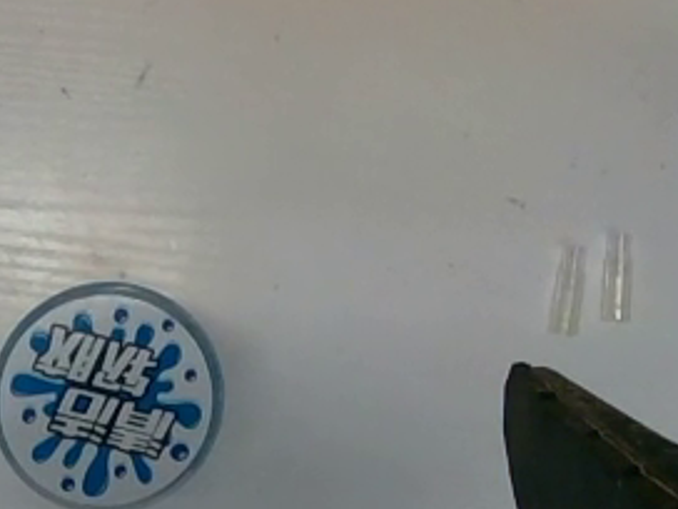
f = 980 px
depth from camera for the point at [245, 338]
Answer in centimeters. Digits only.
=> 34.3
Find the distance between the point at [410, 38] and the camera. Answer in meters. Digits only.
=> 0.364
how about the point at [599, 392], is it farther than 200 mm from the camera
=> Yes
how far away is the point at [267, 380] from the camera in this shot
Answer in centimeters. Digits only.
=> 34.4
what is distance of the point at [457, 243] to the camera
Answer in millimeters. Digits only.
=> 362
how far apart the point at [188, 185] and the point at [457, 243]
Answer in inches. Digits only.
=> 3.9
